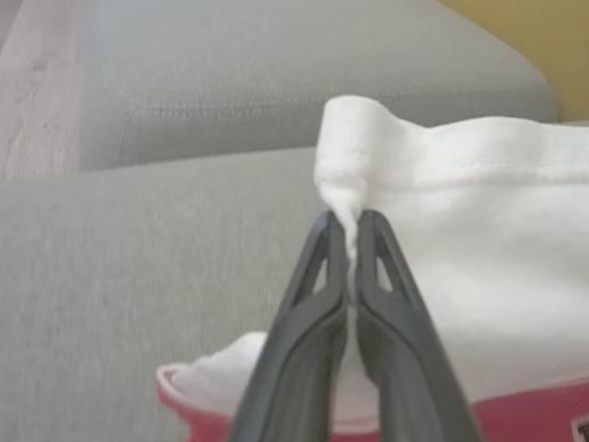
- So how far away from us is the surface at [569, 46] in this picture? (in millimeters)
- 630 mm or so.
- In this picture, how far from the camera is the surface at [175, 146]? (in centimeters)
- The camera is 48.6 cm from the surface at [175, 146].
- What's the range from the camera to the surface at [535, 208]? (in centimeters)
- I'd estimate 12.3 cm.
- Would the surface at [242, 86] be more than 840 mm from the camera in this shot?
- no
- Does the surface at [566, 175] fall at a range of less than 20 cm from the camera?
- yes
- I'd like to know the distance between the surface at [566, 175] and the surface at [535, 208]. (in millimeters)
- Around 14 mm, point to point.
